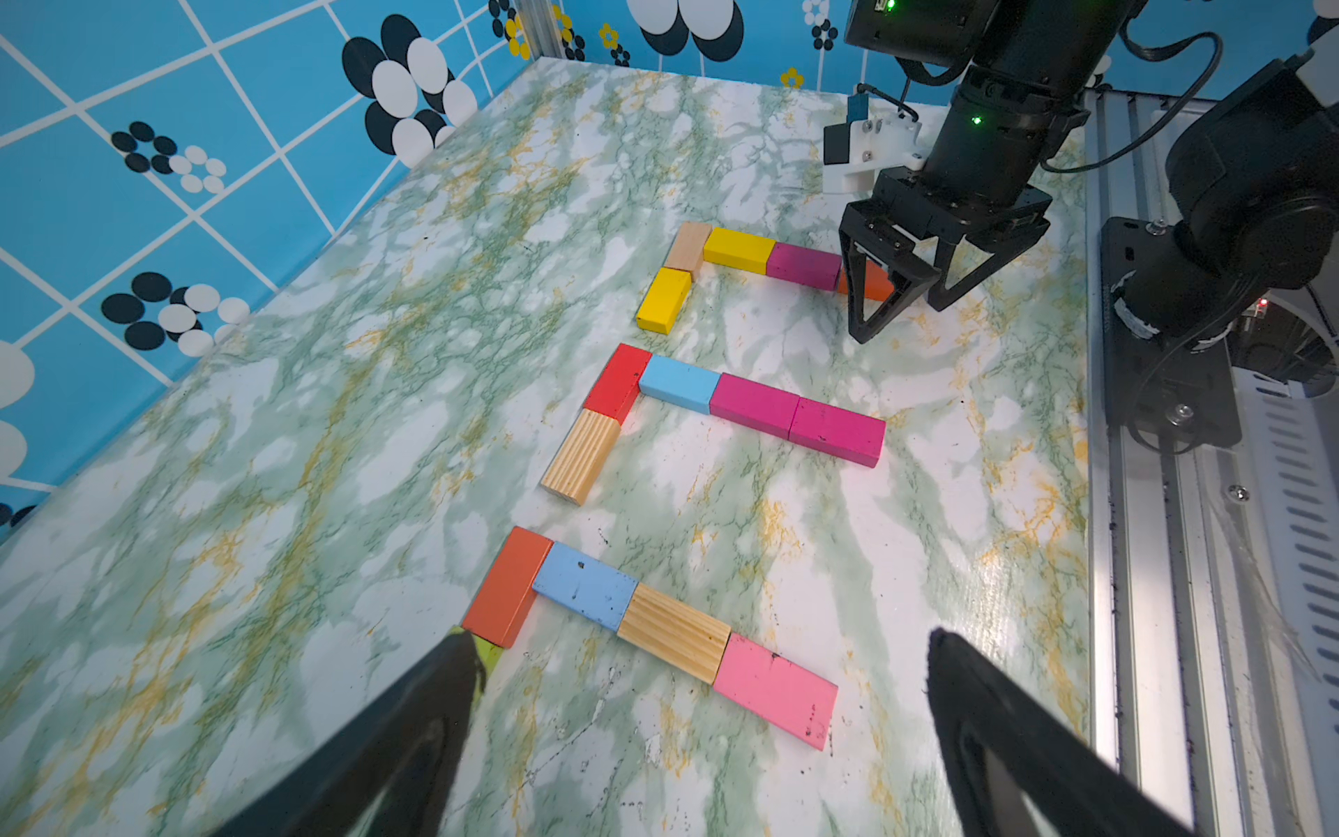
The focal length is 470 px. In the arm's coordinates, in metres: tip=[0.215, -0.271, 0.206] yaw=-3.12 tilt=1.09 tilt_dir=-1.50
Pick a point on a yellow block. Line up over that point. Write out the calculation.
Yellow block: at (667, 294)
Going straight down, the gripper lands at: (726, 716)
Error right in the picture ≈ -0.036 m
Error up in the picture ≈ 0.283 m
Picture right, in the arm's axes = (cos(yaw), sin(yaw)) = (cos(-3.12), sin(-3.12)) = (-1.000, -0.022)
Picture up, in the arm's axes = (-sin(yaw), cos(yaw)) = (0.022, -1.000)
Move = error right × picture right + error up × picture up = -0.036 × (-1.000, -0.022) + 0.283 × (0.022, -1.000) = (0.042, -0.282) m
Goal = tip + move = (0.215, -0.271) + (0.042, -0.282) = (0.257, -0.553) m
Length of the move = √(0.042² + (-0.282)²) = 0.285 m
Lined up already (within 0.02 m)? 0.285 ≥ 0.02, so no
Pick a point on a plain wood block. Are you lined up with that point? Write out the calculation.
Plain wood block: at (667, 629)
Going straight down, the gripper lands at: (726, 716)
Error right in the picture ≈ -0.031 m
Error up in the picture ≈ 0.039 m
Picture right, in the arm's axes = (cos(yaw), sin(yaw)) = (cos(-3.12), sin(-3.12)) = (-1.000, -0.022)
Picture up, in the arm's axes = (-sin(yaw), cos(yaw)) = (0.022, -1.000)
Move = error right × picture right + error up × picture up = -0.031 × (-1.000, -0.022) + 0.039 × (0.022, -1.000) = (0.032, -0.038) m
Goal = tip + move = (0.215, -0.271) + (0.032, -0.038) = (0.247, -0.309) m
Length of the move = √(0.032² + (-0.038)²) = 0.050 m
Lined up (within 0.02 m)? 0.050 ≥ 0.02, so no
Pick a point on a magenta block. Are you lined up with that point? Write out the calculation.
Magenta block: at (834, 431)
Going straight down, the gripper lands at: (726, 716)
Error right in the picture ≈ 0.081 m
Error up in the picture ≈ 0.151 m
Picture right, in the arm's axes = (cos(yaw), sin(yaw)) = (cos(-3.12), sin(-3.12)) = (-1.000, -0.022)
Picture up, in the arm's axes = (-sin(yaw), cos(yaw)) = (0.022, -1.000)
Move = error right × picture right + error up × picture up = 0.081 × (-1.000, -0.022) + 0.151 × (0.022, -1.000) = (-0.078, -0.153) m
Goal = tip + move = (0.215, -0.271) + (-0.078, -0.153) = (0.137, -0.424) m
Length of the move = √((-0.078)² + (-0.153)²) = 0.172 m
Lined up (within 0.02 m)? 0.172 ≥ 0.02, so no
